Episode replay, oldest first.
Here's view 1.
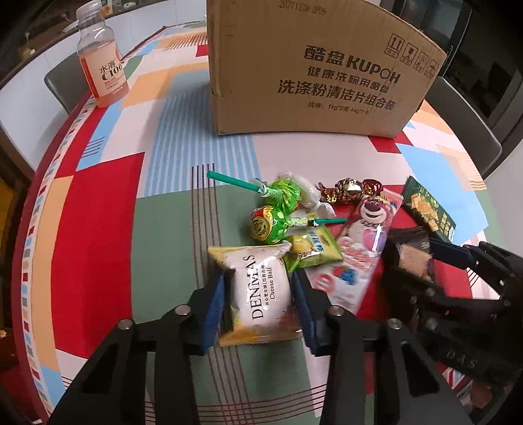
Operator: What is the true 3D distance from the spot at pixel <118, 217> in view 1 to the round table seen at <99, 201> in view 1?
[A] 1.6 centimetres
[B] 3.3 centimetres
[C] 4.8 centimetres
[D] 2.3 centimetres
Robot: [B] 3.3 centimetres
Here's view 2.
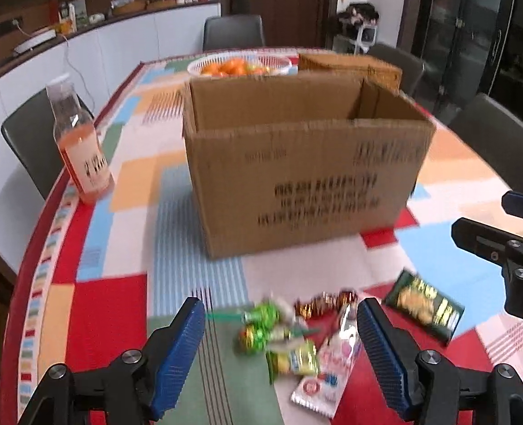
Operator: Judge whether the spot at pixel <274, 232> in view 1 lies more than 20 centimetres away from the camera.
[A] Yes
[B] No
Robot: [B] No
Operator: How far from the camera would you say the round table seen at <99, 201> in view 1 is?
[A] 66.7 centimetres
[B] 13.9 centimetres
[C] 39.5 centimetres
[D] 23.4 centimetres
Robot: [B] 13.9 centimetres
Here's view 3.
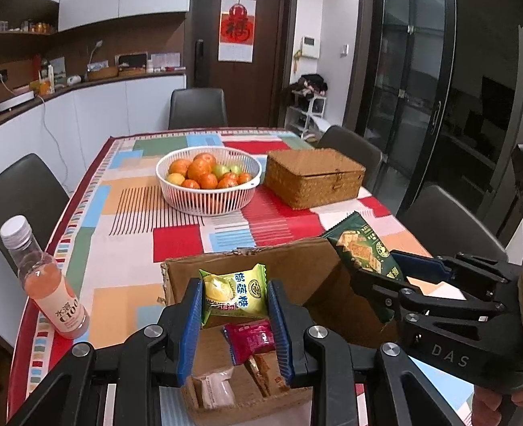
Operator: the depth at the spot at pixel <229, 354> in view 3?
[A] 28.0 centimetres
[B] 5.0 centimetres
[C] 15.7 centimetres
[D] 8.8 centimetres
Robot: [A] 28.0 centimetres
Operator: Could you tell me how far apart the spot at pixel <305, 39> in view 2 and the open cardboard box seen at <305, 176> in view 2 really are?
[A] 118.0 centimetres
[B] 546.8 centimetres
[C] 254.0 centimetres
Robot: [C] 254.0 centimetres
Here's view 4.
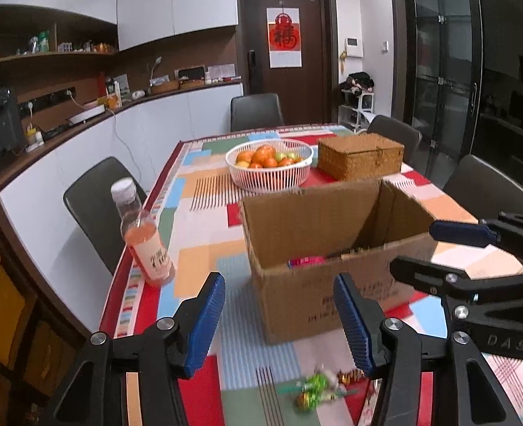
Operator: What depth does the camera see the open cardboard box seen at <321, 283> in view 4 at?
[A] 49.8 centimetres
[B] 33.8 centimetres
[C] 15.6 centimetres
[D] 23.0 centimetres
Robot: [D] 23.0 centimetres
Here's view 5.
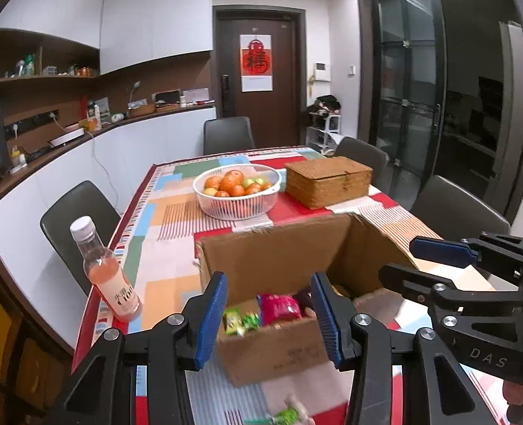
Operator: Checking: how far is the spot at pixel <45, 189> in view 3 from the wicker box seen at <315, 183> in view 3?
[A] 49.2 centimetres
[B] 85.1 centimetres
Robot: [B] 85.1 centimetres
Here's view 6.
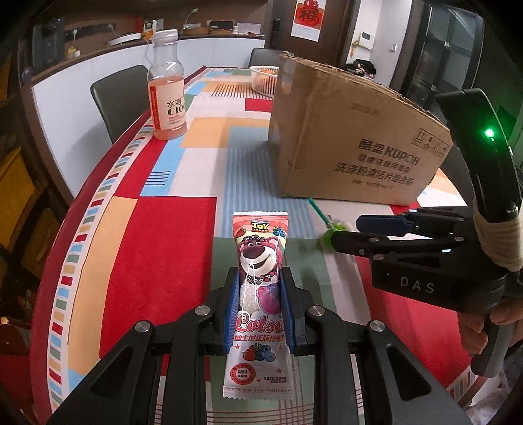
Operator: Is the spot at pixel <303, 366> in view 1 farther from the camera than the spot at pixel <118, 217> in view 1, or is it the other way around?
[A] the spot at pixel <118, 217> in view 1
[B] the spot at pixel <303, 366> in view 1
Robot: [A] the spot at pixel <118, 217> in view 1
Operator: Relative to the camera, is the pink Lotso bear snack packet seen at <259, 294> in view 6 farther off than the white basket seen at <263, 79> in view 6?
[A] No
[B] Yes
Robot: [A] No
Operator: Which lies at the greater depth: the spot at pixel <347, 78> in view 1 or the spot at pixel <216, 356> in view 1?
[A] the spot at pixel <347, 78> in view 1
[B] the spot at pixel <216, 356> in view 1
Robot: [A] the spot at pixel <347, 78> in view 1
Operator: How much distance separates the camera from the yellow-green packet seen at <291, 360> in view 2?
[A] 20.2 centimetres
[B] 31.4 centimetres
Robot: [A] 20.2 centimetres
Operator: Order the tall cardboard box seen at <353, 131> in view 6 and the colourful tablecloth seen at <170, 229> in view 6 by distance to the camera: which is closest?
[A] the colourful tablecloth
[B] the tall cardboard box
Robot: [B] the tall cardboard box
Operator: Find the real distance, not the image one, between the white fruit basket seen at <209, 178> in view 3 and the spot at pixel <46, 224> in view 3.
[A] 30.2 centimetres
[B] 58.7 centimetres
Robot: [B] 58.7 centimetres
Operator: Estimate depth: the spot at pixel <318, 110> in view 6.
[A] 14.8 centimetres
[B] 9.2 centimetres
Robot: [A] 14.8 centimetres
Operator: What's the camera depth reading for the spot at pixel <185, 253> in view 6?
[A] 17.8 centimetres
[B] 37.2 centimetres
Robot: [A] 17.8 centimetres
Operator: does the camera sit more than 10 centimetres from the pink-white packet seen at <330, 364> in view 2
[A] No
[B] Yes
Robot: [B] Yes
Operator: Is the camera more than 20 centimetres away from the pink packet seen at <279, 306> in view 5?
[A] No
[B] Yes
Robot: [B] Yes
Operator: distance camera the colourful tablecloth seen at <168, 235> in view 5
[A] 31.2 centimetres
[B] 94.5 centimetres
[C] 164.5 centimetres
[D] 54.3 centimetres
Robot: [D] 54.3 centimetres
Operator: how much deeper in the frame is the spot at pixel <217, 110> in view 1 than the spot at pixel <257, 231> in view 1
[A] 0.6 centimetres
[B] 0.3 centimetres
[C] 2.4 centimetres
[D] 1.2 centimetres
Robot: [C] 2.4 centimetres
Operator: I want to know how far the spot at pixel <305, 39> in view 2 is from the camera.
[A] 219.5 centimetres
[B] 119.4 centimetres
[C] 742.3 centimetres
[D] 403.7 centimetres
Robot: [A] 219.5 centimetres
